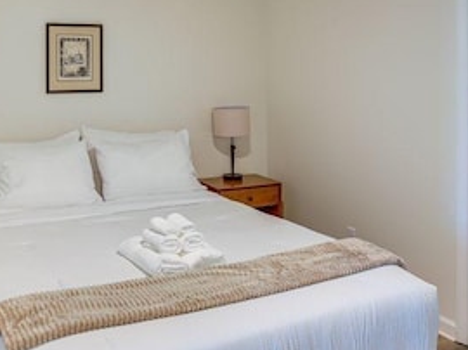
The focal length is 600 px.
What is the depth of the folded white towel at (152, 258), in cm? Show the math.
Edge pixels: (122, 241), (181, 271)
Real size ≈ 26.2 cm
Size in the image = √((181 − 122)² + (271 − 241)²) = 66 px
Depth = focal length × real size / size in the image = 600 × 26.2 / 66 = 238.2 cm
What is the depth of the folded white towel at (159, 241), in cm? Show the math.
Edge pixels: (141, 237), (183, 247)
Real size ≈ 18.0 cm
Size in the image = √((183 − 141)² + (247 − 237)²) = 43 px
Depth = focal length × real size / size in the image = 600 × 18.0 / 43 = 251.2 cm
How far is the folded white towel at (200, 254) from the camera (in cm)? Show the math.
Edge pixels: (185, 268), (223, 255)
Real size ≈ 16.0 cm
Size in the image = √((223 − 185)² + (268 − 255)²) = 40 px
Depth = focal length × real size / size in the image = 600 × 16.0 / 40 = 240.0 cm
